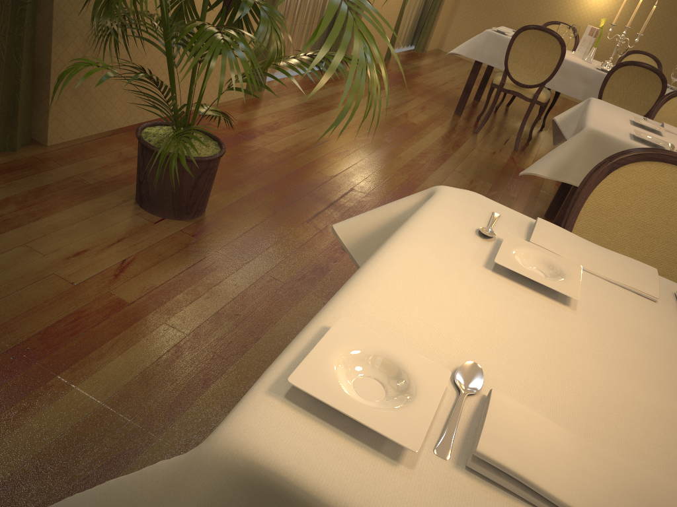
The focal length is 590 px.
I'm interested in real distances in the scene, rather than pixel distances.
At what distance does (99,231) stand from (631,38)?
7590mm

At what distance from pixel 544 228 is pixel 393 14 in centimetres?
535

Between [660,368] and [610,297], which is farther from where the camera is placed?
[610,297]

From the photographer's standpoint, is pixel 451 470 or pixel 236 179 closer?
pixel 451 470

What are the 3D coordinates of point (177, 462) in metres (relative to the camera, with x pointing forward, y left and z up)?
(0.59, 0.16, -0.21)

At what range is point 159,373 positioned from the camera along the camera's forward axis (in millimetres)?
1650

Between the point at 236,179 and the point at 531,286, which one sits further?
the point at 236,179

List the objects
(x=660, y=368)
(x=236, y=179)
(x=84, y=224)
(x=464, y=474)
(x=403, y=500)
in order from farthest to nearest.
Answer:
(x=236, y=179), (x=84, y=224), (x=660, y=368), (x=464, y=474), (x=403, y=500)

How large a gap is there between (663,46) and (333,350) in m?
8.35

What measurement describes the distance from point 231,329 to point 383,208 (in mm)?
770

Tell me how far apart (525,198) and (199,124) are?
2.14m

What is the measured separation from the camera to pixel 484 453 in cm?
63

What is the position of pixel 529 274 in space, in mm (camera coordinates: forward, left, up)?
(1052, -342, -39)

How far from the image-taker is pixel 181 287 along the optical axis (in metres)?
2.01

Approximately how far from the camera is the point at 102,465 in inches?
53.6

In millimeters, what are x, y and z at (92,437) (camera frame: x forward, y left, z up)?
(1416, 593, -445)

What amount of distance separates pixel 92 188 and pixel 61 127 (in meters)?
0.44

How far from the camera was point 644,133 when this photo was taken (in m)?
2.72

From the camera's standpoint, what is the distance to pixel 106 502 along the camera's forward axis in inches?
23.8

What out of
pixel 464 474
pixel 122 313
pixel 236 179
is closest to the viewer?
pixel 464 474

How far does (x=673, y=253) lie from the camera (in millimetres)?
1559

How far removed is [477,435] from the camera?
678mm

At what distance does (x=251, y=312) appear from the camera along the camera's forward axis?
6.58 ft
